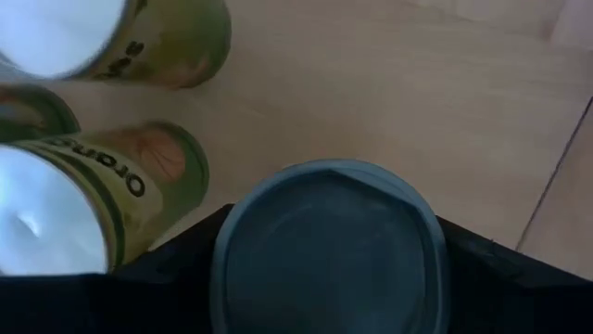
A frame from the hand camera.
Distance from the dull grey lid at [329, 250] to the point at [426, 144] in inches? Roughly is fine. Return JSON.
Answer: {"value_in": 5}
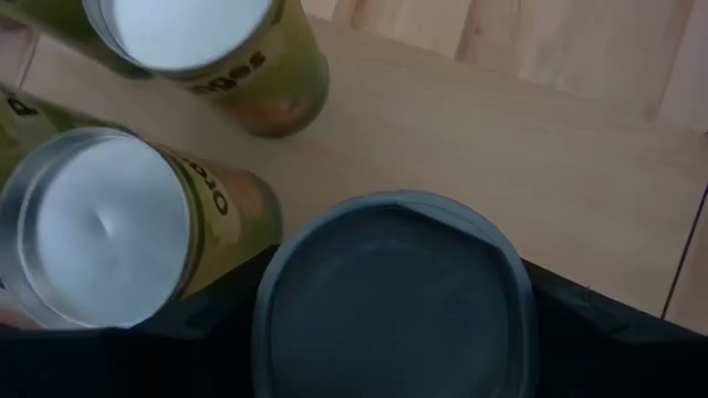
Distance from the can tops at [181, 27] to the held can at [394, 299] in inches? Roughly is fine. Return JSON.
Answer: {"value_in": 4}
